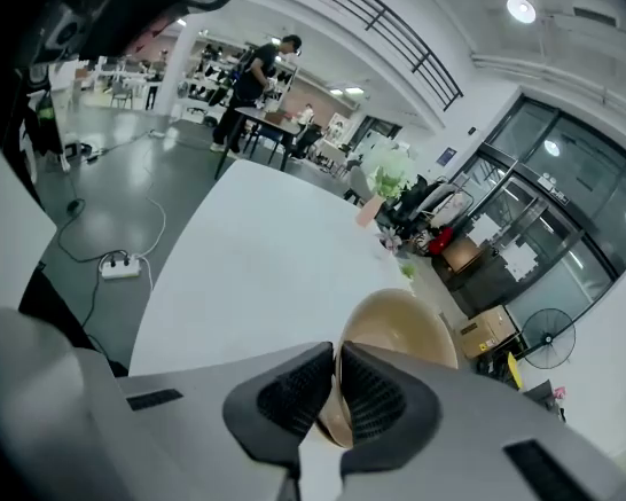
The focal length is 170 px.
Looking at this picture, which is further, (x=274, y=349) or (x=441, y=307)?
(x=441, y=307)

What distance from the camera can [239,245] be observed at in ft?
1.055

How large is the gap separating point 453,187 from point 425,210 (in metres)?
0.816

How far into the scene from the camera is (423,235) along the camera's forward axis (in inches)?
128.26

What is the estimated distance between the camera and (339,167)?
6109 mm

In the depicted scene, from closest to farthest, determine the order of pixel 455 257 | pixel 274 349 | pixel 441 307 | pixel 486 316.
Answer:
1. pixel 274 349
2. pixel 486 316
3. pixel 441 307
4. pixel 455 257

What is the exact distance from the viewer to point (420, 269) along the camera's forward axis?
297.0cm

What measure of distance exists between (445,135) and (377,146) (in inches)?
82.57

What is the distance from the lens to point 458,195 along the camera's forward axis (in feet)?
8.617

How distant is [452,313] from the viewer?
7.851 ft

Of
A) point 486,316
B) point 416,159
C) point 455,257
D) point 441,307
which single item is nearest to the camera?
point 486,316

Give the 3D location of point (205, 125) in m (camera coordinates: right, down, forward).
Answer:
(-2.329, -2.626, 3.059)

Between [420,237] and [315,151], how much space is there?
4.472 metres

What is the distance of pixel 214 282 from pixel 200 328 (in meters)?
0.074

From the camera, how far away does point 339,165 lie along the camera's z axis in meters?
6.066

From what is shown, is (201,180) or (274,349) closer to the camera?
(274,349)

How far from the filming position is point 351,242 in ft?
1.708

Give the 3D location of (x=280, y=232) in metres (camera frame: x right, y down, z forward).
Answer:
(-0.075, -0.042, 0.402)

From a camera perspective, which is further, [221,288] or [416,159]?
[416,159]

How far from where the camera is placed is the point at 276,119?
60.84 inches

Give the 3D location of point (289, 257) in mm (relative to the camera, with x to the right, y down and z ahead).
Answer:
(-48, 14, 360)

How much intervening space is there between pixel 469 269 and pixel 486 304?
2.547ft

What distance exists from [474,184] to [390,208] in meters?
2.245
